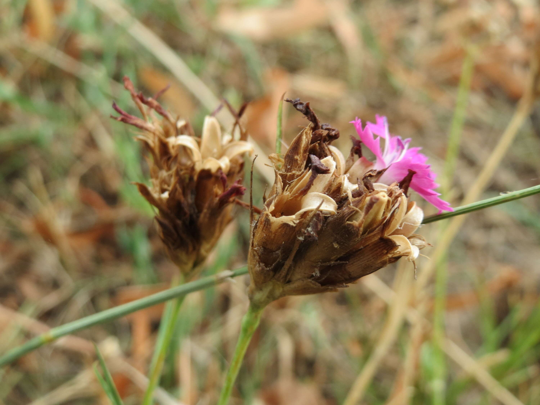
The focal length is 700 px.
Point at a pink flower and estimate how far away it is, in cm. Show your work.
Pixel: (400, 160)
Endpoints: (357, 117), (453, 210)
Apparent span = sqrt((453 - 357)^2 + (210 - 117)^2) = 134 px
Physical span ≈ 1.7 cm
Depth = focal length * physical span / apparent span = 700 * 1.7 / 134 = 8.9 cm
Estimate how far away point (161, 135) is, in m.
0.103
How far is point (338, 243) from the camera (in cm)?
8.2
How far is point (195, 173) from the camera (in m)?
0.100
